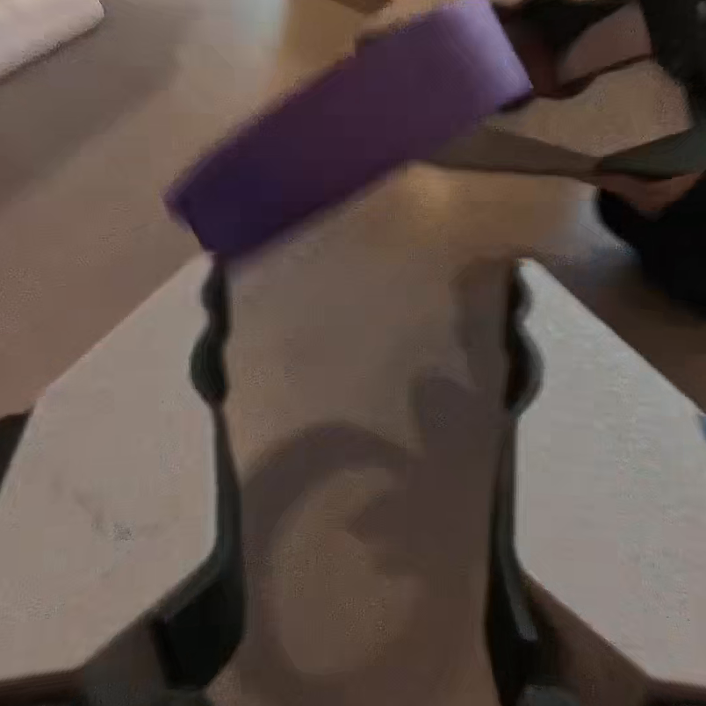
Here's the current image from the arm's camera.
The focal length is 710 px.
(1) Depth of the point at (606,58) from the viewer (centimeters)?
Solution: About 23.3 cm from the camera.
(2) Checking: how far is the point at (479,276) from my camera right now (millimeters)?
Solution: 364 mm, roughly.
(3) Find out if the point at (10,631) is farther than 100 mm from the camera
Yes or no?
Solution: No
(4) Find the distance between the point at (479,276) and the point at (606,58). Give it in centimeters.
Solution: The distance is about 14.5 cm.
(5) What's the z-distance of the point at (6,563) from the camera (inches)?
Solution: It's about 2.9 in away.
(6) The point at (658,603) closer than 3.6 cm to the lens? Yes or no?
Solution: No
